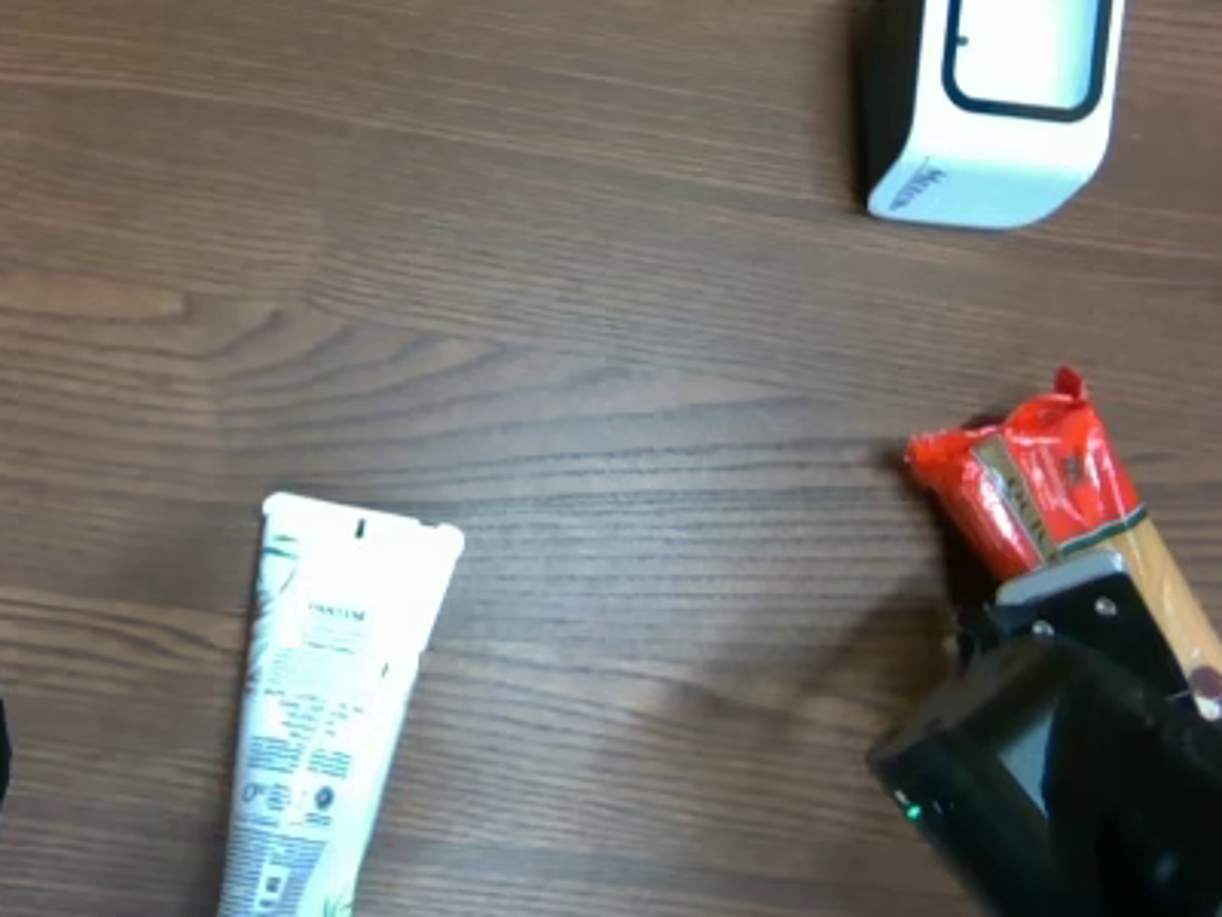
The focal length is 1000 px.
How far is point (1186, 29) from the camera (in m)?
0.518
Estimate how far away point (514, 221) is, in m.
0.434
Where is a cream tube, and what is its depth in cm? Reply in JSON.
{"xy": [355, 570], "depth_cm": 36.9}
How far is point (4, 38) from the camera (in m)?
0.422
